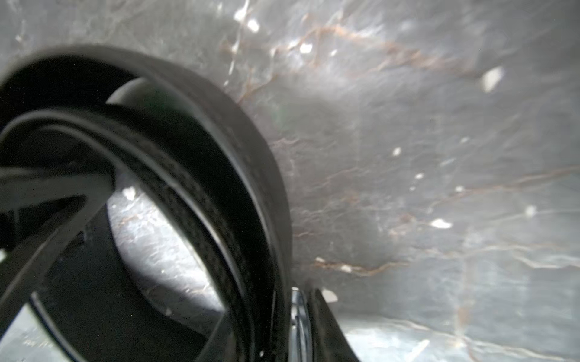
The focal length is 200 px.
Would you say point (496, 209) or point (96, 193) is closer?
point (496, 209)

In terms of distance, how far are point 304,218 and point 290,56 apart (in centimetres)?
6.1

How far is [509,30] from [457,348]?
11.5 centimetres

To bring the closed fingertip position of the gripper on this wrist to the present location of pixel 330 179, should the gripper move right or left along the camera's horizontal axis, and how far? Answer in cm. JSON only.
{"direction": "right", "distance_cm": 1.9}

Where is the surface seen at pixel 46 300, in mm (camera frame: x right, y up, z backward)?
(-102, -48, -88)

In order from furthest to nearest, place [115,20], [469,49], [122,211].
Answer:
[122,211]
[115,20]
[469,49]

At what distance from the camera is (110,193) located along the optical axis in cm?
10.5

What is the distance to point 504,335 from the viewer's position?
3.29 inches

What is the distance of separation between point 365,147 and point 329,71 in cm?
2.9

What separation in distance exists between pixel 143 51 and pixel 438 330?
6.75 inches

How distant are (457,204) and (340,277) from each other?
0.054 m

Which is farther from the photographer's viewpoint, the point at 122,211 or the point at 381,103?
the point at 122,211

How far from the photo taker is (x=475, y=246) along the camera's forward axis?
7.8 centimetres

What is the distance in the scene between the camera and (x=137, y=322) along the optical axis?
11.3 centimetres

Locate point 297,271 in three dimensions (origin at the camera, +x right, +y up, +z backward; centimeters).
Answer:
(0.7, -4.0, -9.7)

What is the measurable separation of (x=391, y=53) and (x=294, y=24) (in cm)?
3.5

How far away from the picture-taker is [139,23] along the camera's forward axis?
0.277 feet

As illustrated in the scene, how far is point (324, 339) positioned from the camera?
6.4 centimetres

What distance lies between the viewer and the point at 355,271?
0.091 metres

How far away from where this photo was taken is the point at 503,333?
0.083 metres

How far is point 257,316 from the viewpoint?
0.073m

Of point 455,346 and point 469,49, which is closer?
point 469,49

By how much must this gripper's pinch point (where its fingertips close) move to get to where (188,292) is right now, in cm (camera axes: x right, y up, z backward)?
(-5.5, -0.9, -2.2)

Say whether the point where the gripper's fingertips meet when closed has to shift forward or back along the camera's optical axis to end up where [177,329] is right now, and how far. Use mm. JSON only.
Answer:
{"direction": "forward", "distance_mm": 25}

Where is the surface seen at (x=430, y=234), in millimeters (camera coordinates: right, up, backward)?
(58, -20, -80)

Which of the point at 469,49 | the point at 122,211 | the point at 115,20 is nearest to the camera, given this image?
the point at 469,49

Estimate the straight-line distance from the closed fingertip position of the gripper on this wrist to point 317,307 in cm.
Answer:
2.1
